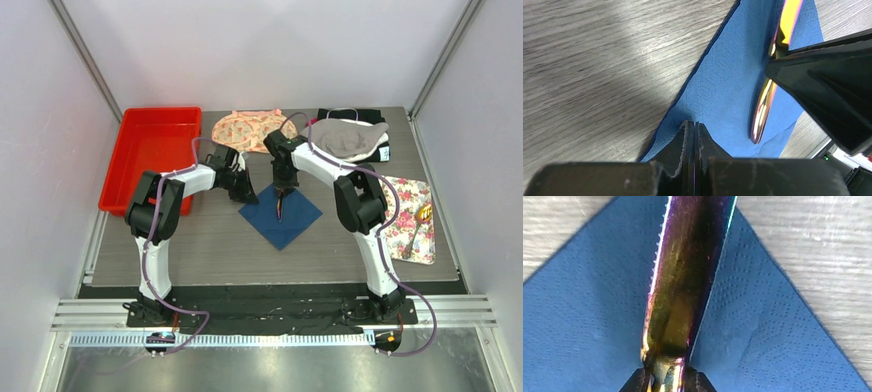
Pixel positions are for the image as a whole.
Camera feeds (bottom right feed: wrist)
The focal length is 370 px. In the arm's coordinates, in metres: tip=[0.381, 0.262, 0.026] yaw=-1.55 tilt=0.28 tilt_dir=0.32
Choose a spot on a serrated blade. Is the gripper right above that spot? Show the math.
Serrated blade: at (696, 233)
Where the gripper would land: (671, 380)
Gap right in the picture ≈ 0.008 m
Gap up in the picture ≈ 0.063 m
Picture right, in the arm's axes = (cos(yaw), sin(yaw)) = (cos(-1.55), sin(-1.55)) = (0.021, -1.000)
Picture up, in the arm's axes = (-sin(yaw), cos(yaw)) = (1.000, 0.021)
Move = gap right * picture right + gap up * picture up = 0.008 * (0.021, -1.000) + 0.063 * (1.000, 0.021) = (0.063, -0.007) m
Goal = tip + move = (0.381, 0.262) + (0.063, -0.007) = (0.444, 0.255) m
Length of the move = sqrt(0.063^2 + (-0.007)^2) = 0.063 m
Lined up (within 0.02 m)? 0.063 >= 0.02, so no
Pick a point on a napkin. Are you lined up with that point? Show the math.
Napkin: at (564, 346)
Where the gripper would land: (671, 380)
Gap right in the picture ≈ -0.046 m
Gap up in the picture ≈ 0.009 m
Picture right, in the arm's axes = (cos(yaw), sin(yaw)) = (cos(-1.55), sin(-1.55)) = (0.021, -1.000)
Picture up, in the arm's axes = (-sin(yaw), cos(yaw)) = (1.000, 0.021)
Move = gap right * picture right + gap up * picture up = -0.046 * (0.021, -1.000) + 0.009 * (1.000, 0.021) = (0.008, 0.046) m
Goal = tip + move = (0.381, 0.262) + (0.008, 0.046) = (0.389, 0.308) m
Length of the move = sqrt(0.008^2 + 0.046^2) = 0.047 m
Lined up (within 0.02 m)? 0.047 >= 0.02, so no
